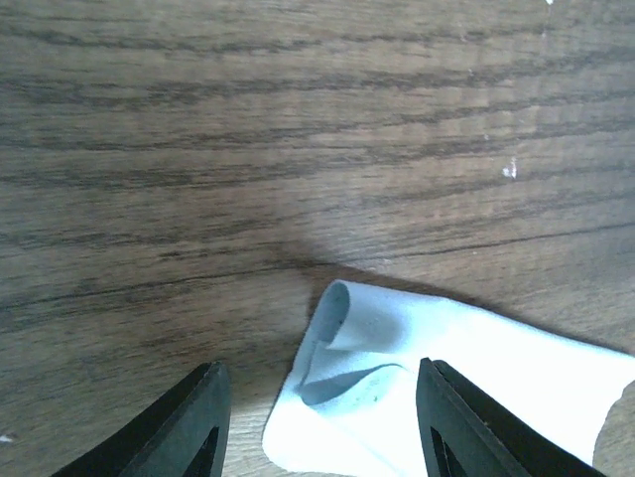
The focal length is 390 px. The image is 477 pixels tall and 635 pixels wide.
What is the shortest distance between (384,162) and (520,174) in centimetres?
4.6

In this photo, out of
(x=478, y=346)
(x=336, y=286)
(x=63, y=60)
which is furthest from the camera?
(x=478, y=346)

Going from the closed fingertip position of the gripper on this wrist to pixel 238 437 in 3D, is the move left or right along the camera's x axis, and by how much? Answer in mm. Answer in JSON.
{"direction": "left", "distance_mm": 23}

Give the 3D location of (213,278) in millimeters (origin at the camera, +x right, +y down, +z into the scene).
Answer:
(-26, 9, 92)

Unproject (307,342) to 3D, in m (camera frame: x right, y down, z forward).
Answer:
(-0.004, 0.027, 0.103)

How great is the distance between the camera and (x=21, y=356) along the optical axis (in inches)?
3.24

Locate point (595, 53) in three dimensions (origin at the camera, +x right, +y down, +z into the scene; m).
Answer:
(0.082, -0.056, 0.115)

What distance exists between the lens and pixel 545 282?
0.422 ft

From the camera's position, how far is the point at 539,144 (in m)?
0.115

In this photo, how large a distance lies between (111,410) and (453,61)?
0.398 feet

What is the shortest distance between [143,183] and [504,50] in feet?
0.325

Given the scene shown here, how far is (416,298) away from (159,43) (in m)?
0.086

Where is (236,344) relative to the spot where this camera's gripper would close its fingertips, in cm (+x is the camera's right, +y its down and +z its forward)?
(-2.2, -0.9, 0.2)

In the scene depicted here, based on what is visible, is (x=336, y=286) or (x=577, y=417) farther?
(x=577, y=417)

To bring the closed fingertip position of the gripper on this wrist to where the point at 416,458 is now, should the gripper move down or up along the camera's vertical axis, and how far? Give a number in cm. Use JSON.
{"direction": "down", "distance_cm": 3.5}

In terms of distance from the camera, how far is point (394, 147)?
100mm

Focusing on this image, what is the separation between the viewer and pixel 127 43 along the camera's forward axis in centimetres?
7.7

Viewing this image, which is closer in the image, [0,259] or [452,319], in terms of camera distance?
[0,259]

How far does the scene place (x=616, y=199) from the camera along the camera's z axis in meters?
0.131

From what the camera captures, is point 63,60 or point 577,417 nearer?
point 63,60

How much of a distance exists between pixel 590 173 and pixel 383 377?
9.3cm

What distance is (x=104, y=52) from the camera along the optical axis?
7.6cm

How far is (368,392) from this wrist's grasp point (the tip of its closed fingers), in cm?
2.1

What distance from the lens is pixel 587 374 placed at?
0.145m

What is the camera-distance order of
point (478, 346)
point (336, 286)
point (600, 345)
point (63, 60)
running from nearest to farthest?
point (63, 60), point (336, 286), point (478, 346), point (600, 345)

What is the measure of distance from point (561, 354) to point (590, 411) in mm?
37

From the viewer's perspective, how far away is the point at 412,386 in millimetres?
117
